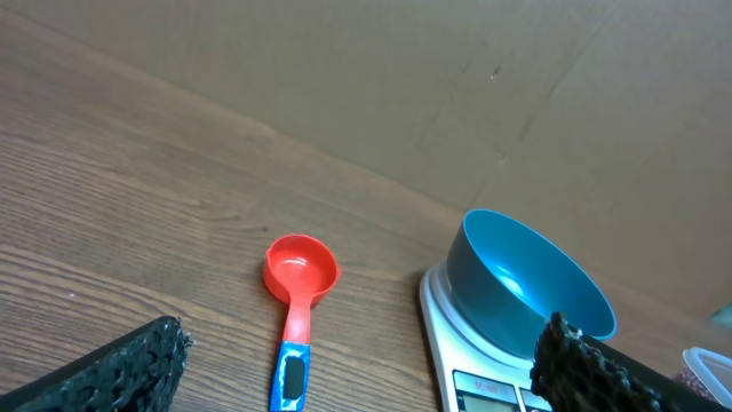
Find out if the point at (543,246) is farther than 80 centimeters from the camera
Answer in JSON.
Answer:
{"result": false}
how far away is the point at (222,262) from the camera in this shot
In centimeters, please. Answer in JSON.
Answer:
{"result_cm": 31.9}
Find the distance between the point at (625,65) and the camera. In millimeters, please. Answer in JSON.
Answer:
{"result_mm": 566}
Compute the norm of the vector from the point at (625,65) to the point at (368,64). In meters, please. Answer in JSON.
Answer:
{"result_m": 0.395}
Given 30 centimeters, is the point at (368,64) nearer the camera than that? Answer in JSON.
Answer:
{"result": false}
